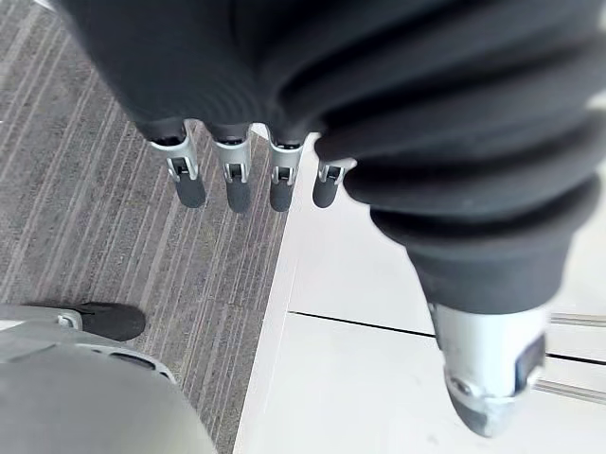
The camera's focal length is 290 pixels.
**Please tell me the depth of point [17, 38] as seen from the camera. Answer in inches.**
17.9 in

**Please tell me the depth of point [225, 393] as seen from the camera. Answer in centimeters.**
62.9 cm

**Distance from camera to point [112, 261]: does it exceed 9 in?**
yes

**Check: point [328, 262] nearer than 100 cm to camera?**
yes

